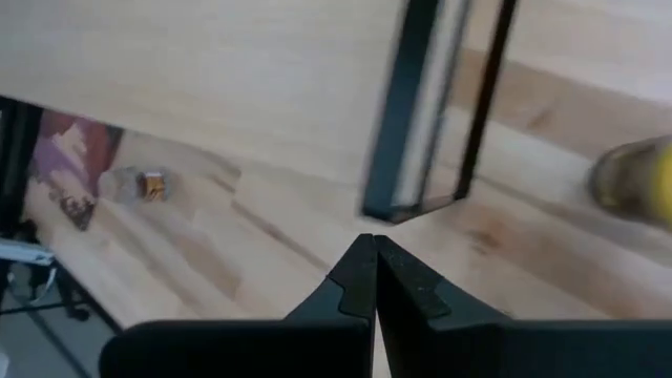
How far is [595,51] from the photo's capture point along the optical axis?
219 millimetres

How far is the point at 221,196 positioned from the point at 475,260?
0.257 meters

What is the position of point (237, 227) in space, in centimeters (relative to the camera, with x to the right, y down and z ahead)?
(-10.9, 3.8, 35.3)

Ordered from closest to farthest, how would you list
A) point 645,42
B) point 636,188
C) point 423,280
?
point 423,280 → point 636,188 → point 645,42

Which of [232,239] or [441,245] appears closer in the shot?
[441,245]

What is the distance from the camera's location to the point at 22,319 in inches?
79.31

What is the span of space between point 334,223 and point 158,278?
0.253 m

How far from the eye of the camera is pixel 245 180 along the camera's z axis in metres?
0.347

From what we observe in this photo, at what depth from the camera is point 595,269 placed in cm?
22.3

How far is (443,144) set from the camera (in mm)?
262

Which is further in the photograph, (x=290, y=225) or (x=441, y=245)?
(x=290, y=225)

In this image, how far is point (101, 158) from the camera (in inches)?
17.49

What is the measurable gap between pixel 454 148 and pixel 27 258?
62.9 centimetres

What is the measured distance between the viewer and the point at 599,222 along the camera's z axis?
0.221 metres

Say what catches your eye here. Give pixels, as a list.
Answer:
- black shelf leg (398, 138)

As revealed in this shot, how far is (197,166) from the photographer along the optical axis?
0.375 m

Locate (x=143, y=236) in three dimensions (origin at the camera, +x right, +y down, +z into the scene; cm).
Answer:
(-24.8, 5.7, 41.9)

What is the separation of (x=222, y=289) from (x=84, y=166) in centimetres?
28.0
